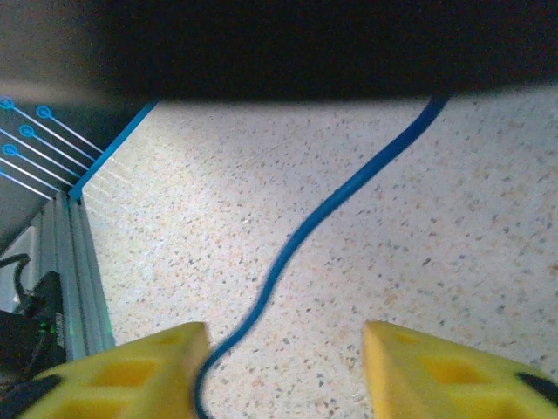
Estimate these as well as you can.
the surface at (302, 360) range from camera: 17.0 centimeters
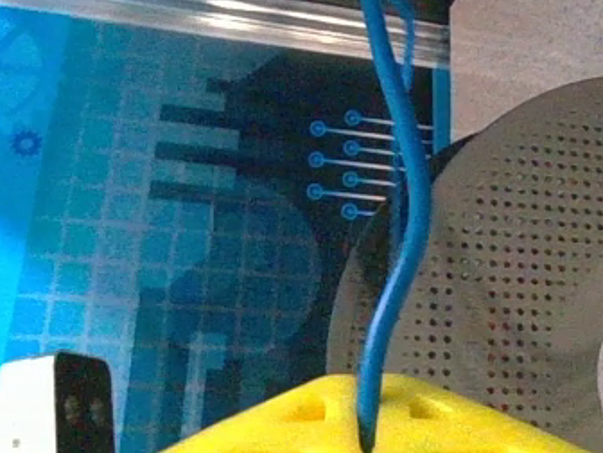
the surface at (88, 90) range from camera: 74.6 centimeters
